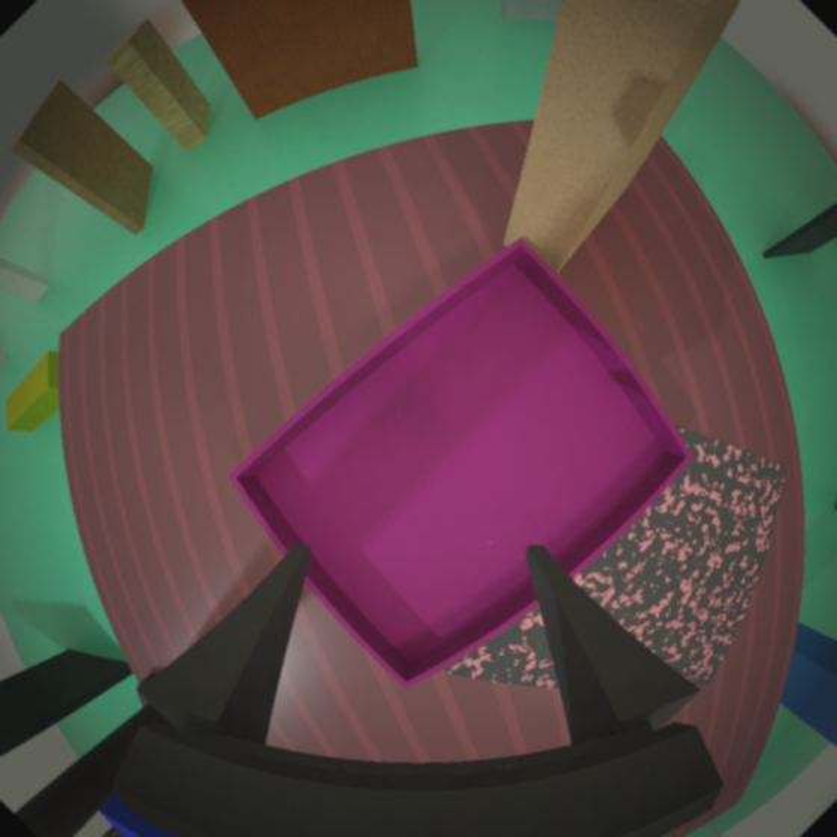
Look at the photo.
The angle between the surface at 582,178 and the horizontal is 90 degrees.
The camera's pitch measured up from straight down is 6 degrees.
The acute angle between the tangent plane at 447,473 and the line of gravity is 90 degrees.
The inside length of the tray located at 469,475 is 239 mm.
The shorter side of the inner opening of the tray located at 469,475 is 177 mm.
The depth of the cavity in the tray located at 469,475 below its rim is 25 mm.
